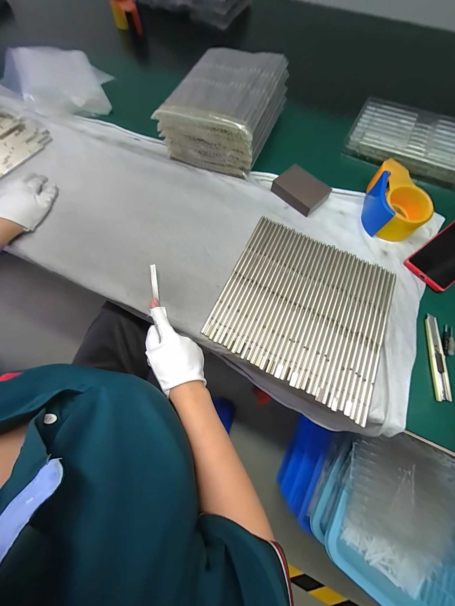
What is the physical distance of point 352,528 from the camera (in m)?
0.52

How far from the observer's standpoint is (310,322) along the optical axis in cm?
35.0

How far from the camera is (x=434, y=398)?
1.019 ft

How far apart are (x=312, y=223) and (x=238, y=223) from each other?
146 mm

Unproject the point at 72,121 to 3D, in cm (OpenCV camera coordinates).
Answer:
(-36.2, -42.3, 50.8)

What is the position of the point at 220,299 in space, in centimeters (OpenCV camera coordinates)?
(-1.3, -0.7, 36.7)

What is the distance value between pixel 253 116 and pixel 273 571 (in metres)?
0.61

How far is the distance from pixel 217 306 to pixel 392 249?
33.9 cm

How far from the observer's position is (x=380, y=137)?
1.531ft

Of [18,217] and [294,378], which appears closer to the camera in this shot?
[294,378]

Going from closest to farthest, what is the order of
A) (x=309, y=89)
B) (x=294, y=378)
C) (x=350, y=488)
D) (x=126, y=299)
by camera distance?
1. (x=294, y=378)
2. (x=126, y=299)
3. (x=350, y=488)
4. (x=309, y=89)

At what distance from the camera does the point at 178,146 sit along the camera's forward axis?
45.6 cm

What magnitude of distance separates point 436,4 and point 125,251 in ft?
6.31

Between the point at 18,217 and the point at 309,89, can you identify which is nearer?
the point at 18,217

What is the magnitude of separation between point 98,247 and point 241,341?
0.31 meters

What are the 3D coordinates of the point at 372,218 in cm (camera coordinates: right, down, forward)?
(26.7, -15.5, 40.2)

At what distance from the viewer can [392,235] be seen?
403mm

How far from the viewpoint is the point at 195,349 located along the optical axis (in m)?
0.34

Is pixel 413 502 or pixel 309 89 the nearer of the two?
pixel 413 502

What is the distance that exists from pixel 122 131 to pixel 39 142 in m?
0.18

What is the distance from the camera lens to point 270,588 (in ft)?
0.64

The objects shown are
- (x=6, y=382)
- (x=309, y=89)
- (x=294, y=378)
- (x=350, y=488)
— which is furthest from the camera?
(x=309, y=89)

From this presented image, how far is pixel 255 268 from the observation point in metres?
0.39
